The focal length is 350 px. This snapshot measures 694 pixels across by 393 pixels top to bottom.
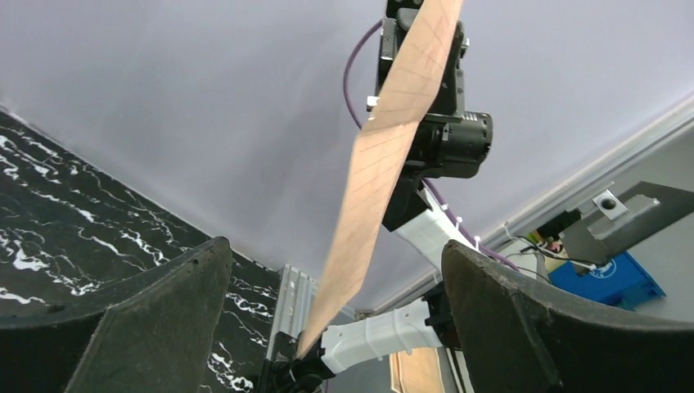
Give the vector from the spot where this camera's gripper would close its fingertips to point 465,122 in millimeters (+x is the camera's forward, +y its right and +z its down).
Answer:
(219, 132, -99)

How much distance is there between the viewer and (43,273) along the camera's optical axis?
0.515m

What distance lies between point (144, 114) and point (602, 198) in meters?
0.927

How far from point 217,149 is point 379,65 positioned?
0.482 meters

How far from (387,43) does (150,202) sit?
2.046 feet

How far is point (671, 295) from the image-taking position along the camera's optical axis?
194.6 cm

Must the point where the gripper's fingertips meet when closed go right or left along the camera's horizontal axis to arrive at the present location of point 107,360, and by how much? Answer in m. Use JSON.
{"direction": "left", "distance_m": 0.044}

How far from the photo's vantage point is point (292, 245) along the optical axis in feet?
2.801

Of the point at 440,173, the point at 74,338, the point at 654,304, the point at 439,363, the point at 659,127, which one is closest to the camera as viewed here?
the point at 74,338

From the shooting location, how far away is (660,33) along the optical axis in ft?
1.888

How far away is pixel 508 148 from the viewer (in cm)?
70.2

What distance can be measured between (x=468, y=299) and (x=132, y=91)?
71.2cm

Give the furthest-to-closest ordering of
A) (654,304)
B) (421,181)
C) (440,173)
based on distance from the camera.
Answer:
1. (654,304)
2. (421,181)
3. (440,173)

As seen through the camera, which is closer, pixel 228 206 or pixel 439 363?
pixel 228 206

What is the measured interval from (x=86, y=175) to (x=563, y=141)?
928 millimetres

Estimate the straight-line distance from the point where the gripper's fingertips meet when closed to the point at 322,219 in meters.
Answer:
0.659

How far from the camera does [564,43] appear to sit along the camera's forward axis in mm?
583

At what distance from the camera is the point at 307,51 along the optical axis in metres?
0.595

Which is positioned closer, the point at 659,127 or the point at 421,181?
the point at 421,181

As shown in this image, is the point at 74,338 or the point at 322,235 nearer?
the point at 74,338

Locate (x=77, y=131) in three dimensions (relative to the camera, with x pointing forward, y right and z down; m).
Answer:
(0.685, -0.517, -0.134)

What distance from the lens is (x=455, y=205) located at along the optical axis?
785mm

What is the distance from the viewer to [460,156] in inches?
14.94

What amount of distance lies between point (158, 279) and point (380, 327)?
52.0 cm

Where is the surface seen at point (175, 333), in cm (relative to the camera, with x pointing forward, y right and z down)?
(9.8, -4.6, 3.7)

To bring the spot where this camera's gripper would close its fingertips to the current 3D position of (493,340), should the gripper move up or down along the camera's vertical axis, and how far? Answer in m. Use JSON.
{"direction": "down", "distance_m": 0.021}

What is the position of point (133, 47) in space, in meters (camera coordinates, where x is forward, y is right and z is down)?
(0.598, -0.354, -0.261)
